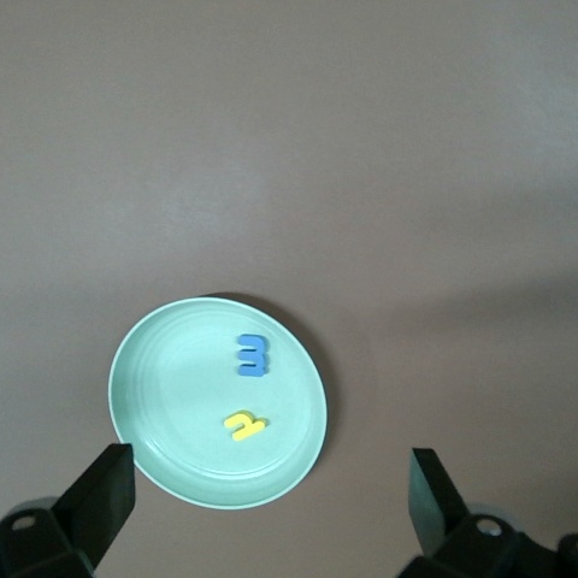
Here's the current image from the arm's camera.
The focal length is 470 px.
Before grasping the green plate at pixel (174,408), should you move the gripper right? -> No
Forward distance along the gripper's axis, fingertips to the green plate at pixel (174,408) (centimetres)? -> 27.3
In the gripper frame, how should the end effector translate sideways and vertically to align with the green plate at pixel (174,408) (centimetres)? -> left: 11.2, down: 7.1
